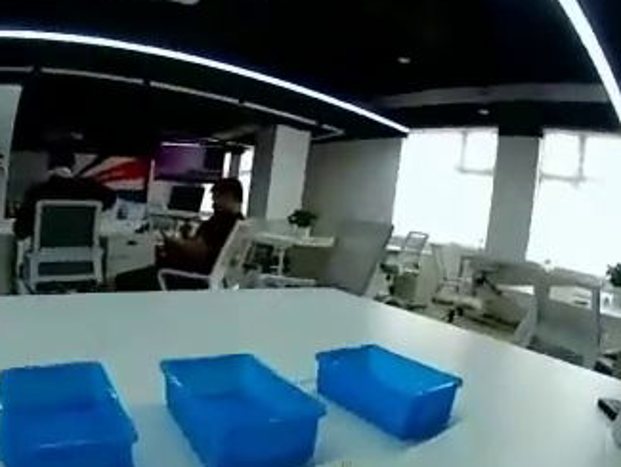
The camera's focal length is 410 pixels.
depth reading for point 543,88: 330 cm.
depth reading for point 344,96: 452 cm.
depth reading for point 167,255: 231 cm.
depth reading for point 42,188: 208 cm.
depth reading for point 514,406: 51 cm.
